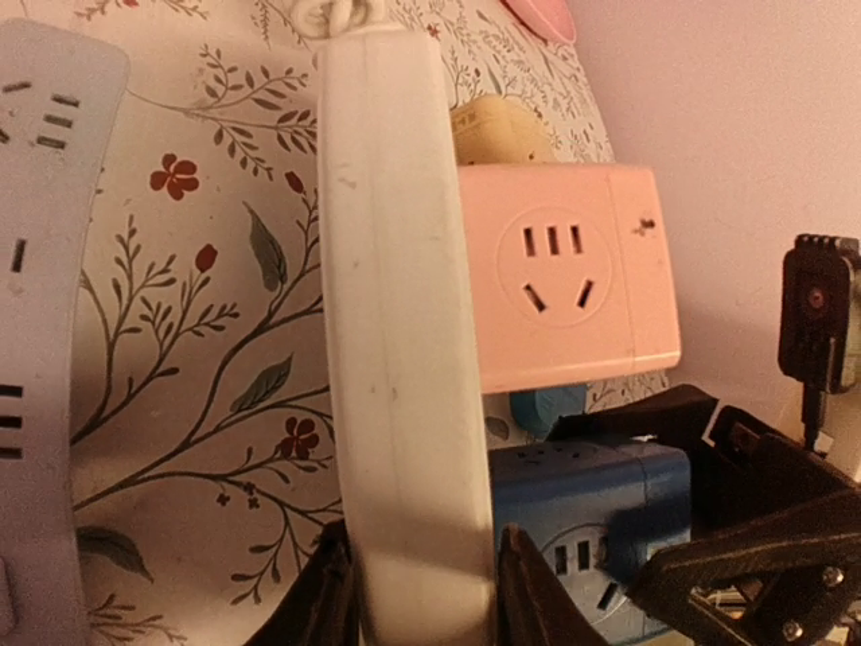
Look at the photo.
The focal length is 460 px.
(1) Is the white power strip @ <397, 337> beyond where the jaws end up after a 1 in advance along their pointing direction?
(a) Yes
(b) No
Solution: (b) No
(2) How much do I need to move up or down, in my own frame, to center the gripper on the white power strip @ <397, 337>?
(a) 2 in down
(b) 2 in up
Solution: (b) 2 in up
